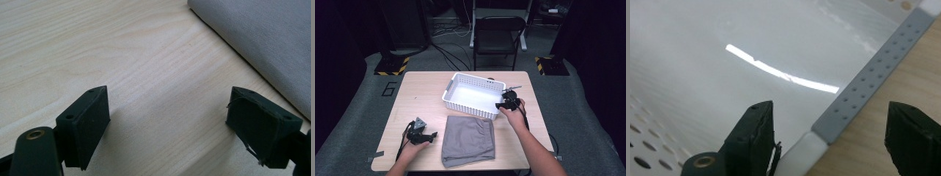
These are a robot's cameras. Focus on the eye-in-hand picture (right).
- Camera-to-grey perforated handle strip @ (875, 84) range, in cm? Roughly is fine. Answer in JSON.
- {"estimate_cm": 9}
- For this image, is the camera closer to point (693, 46) or not, when compared with point (904, 70)? Answer in JSON.
- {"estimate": false}
- Depth estimate for point (637, 55), please. I need it in cm. Roughly is fine. Answer in JSON.
- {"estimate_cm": 24}
- Give me the depth of point (854, 102). I need it in cm. Roughly is fine. Answer in JSON.
- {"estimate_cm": 10}
- Estimate the true distance between point (693, 46) and the grey perforated handle strip @ (875, 84). I need it in cm. Roughly is fine. Answer in JSON.
- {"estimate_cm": 19}
- the depth at point (738, 157), in cm? Roughly is fine. Answer in JSON.
- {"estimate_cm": 7}
